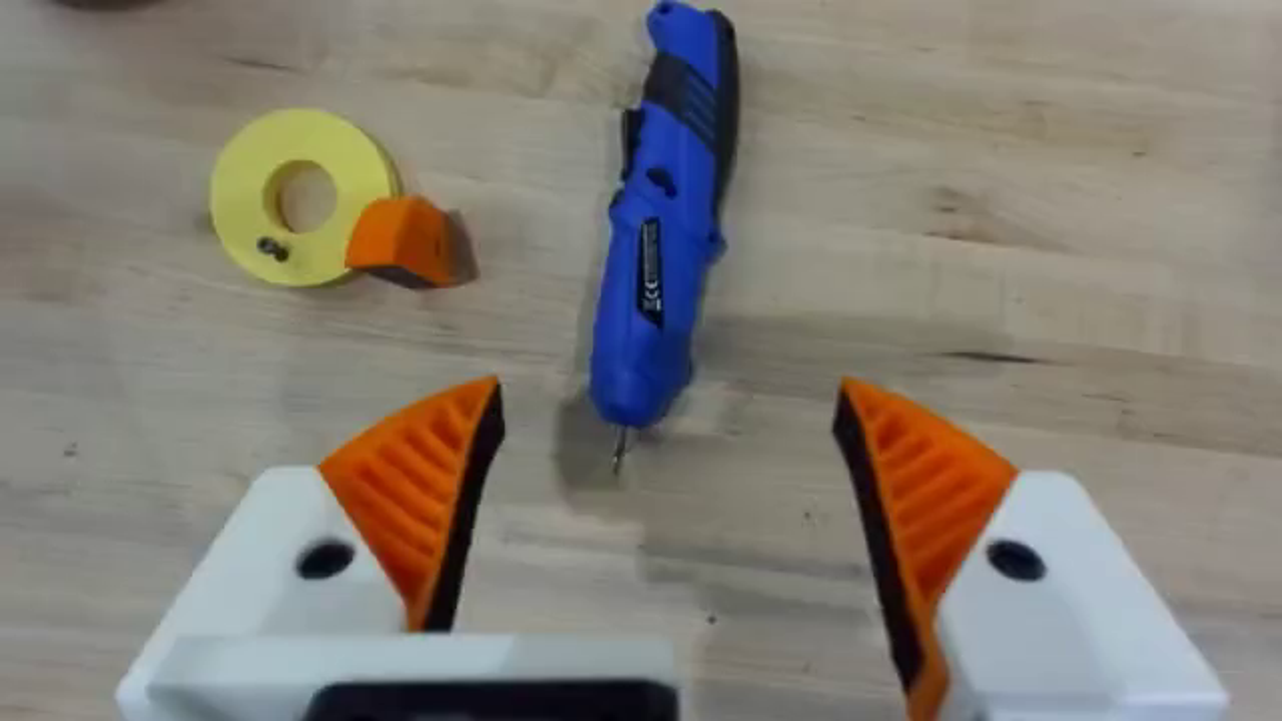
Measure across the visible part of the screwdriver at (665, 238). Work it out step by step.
Actual span ≈ 5.2 cm
Endpoints: (610, 231), (719, 246)
Span in pixels = √((719 - 610)² + (246 - 231)²) = 110 px
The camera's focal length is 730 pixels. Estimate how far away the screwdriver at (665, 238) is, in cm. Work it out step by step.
Depth = focal length · actual span / span in pixels = 730 · 5.2 / 110 = 34.5 cm
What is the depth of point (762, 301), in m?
0.38
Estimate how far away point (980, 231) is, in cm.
38.1
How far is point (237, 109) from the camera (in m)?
0.38
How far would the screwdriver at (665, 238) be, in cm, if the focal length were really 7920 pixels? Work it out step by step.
Depth = focal length · actual span / span in pixels = 7920 · 5.2 / 110 = 374.4 cm
